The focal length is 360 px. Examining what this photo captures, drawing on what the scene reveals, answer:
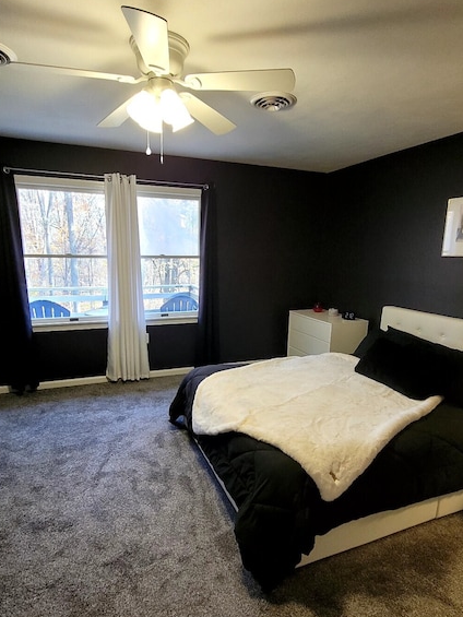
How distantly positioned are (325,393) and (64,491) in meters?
1.82

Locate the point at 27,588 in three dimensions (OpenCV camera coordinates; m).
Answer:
(-0.92, 1.27, 1.56)

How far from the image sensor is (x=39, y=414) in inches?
128

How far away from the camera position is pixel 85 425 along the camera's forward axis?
3068mm

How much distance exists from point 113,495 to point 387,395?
1.92 m

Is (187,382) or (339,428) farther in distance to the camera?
(187,382)

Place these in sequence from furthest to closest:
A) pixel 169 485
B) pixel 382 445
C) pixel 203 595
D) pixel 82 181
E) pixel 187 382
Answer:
pixel 82 181
pixel 187 382
pixel 169 485
pixel 382 445
pixel 203 595

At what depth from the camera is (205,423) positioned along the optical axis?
7.16ft

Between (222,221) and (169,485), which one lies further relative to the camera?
(222,221)

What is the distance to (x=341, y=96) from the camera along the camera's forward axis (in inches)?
94.9

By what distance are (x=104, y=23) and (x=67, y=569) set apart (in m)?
2.56

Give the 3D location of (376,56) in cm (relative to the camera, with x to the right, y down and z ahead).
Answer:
(73, -127, 193)

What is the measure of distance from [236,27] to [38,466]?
2858 millimetres

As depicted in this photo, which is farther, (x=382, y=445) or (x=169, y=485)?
(x=169, y=485)

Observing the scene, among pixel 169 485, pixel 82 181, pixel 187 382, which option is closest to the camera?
pixel 169 485

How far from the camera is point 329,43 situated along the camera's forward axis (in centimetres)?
183

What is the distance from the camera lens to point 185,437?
2919 millimetres

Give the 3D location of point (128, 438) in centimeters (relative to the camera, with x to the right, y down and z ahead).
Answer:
(-84, 106, 287)

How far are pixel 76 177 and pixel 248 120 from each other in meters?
1.89

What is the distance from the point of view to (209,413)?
222 cm

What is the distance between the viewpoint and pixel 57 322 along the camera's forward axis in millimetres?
3852

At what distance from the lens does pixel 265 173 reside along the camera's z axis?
177 inches

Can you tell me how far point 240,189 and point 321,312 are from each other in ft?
5.91
